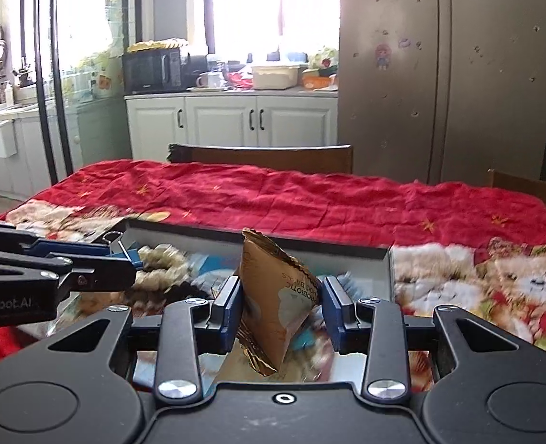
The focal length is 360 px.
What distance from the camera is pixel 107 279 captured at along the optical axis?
0.170m

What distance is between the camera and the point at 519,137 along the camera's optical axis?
115.7cm

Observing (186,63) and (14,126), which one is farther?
(14,126)

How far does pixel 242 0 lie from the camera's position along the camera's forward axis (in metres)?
2.027

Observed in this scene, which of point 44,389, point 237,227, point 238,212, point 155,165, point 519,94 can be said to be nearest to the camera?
point 44,389

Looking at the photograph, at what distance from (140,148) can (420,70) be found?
5.690ft

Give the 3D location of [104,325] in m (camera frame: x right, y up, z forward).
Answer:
(-0.043, -0.027, 0.081)

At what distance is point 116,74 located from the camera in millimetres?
2077

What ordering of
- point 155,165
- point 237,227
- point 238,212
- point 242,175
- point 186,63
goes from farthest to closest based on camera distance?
point 186,63 → point 155,165 → point 242,175 → point 238,212 → point 237,227

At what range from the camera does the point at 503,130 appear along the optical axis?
1.173 m

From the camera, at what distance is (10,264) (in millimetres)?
120

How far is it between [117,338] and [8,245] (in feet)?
0.456

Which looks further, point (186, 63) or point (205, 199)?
point (186, 63)

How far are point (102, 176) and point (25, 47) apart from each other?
3.479m

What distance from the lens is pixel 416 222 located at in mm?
465

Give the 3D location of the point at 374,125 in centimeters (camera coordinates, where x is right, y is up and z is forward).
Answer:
(40.5, 38.0, 134.1)

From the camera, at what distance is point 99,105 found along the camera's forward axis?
2.023 m

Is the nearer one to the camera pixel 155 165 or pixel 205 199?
pixel 205 199

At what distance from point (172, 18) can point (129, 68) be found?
0.505m

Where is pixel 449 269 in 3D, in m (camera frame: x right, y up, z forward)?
(0.196, -0.056, 0.363)

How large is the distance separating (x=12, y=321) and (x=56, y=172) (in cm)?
204.3

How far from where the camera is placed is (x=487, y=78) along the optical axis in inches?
43.82

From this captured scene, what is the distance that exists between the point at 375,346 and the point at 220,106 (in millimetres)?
1948
